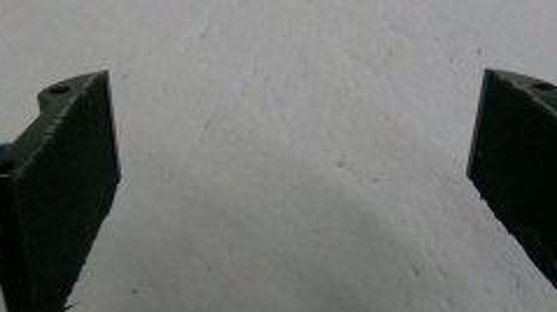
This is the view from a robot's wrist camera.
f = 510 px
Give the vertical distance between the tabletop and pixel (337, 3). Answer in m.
Its height is 0.00m.

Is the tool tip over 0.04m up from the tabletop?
Nope.

